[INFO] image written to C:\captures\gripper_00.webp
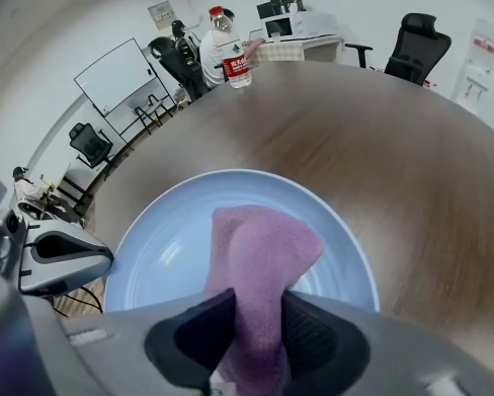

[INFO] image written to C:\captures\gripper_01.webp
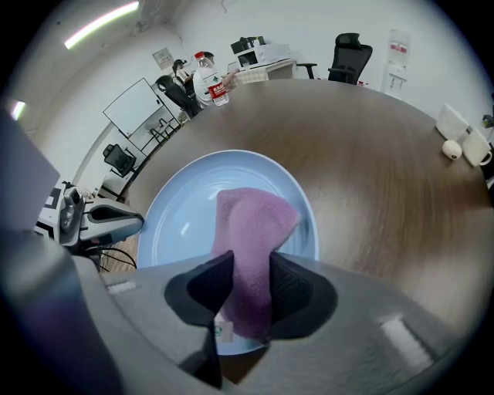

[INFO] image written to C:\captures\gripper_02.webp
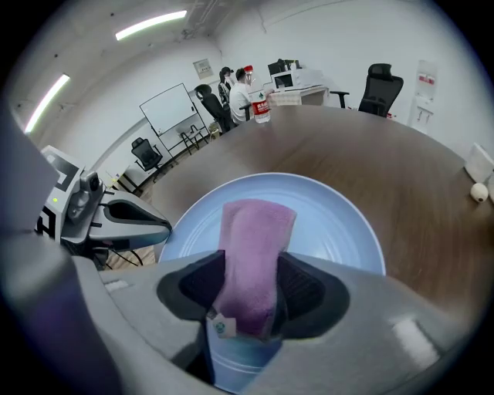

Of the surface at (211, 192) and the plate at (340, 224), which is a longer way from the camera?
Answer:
surface at (211, 192)
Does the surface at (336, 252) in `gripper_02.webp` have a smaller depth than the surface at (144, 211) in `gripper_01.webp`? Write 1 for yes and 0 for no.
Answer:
1
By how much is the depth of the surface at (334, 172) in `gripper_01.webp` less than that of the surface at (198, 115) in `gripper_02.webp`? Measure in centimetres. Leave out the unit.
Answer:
271.2
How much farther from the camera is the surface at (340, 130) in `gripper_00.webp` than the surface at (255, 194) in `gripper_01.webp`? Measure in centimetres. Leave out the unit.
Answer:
9.2
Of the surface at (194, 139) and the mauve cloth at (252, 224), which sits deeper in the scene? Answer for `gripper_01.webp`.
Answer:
surface at (194, 139)
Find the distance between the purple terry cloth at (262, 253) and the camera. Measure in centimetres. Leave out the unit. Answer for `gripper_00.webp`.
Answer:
9.7
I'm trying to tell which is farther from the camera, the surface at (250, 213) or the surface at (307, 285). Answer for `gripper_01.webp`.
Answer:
surface at (250, 213)
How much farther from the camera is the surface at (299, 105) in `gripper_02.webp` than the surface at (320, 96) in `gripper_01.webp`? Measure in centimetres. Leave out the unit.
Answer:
26.8
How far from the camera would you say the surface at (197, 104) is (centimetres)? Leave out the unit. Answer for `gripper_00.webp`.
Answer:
43.7
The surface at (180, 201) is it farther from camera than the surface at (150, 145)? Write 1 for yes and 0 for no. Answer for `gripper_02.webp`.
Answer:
0
